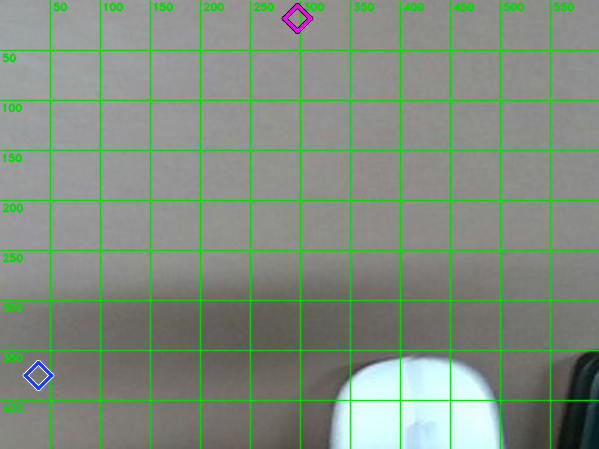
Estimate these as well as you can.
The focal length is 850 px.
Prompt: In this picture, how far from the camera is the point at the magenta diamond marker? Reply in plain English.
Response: 29.0 cm, roughly.

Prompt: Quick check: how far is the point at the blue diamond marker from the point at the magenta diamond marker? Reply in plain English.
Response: They're about 14.9 cm apart.

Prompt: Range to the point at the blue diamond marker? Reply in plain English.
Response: It's about 27.8 cm away.

